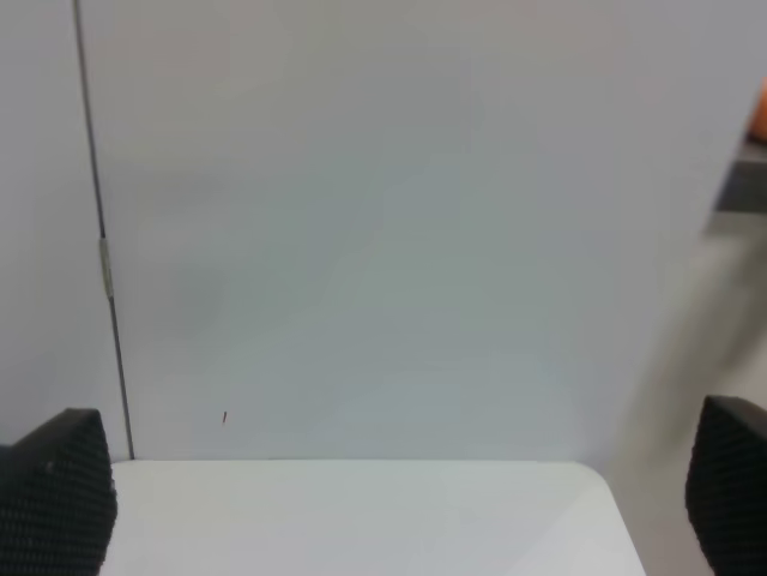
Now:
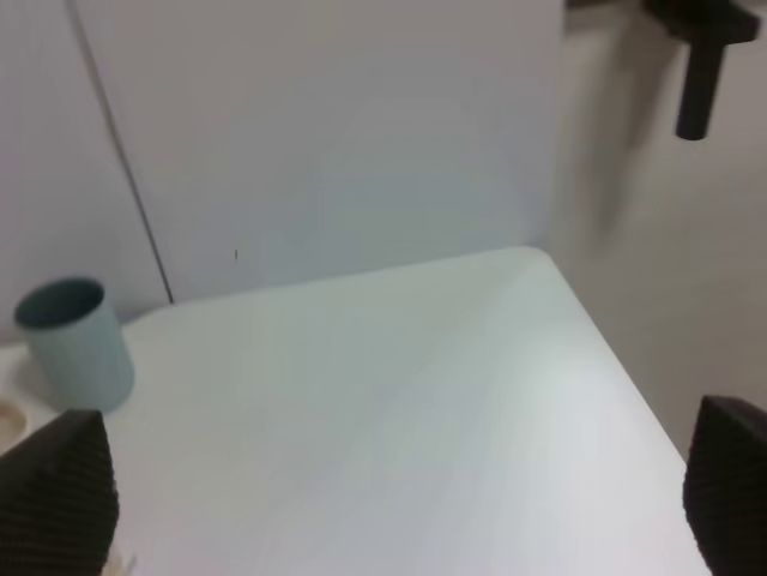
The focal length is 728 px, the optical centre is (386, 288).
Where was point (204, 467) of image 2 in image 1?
out of view
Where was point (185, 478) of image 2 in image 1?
out of view
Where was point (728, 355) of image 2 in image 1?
out of view
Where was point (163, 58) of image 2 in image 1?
[225, 154]
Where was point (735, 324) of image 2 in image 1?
out of view
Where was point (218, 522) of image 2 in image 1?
out of view
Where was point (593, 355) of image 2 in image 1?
out of view
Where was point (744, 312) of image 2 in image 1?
out of view
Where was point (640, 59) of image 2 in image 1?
out of view
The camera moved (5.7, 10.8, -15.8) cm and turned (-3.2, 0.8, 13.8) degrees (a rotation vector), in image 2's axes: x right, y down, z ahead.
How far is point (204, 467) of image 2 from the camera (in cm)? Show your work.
In image 1: out of view, so can't triangulate
Depth ≈ 57.8 cm
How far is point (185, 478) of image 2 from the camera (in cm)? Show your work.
In image 1: out of view, so can't triangulate
Depth ≈ 57.1 cm
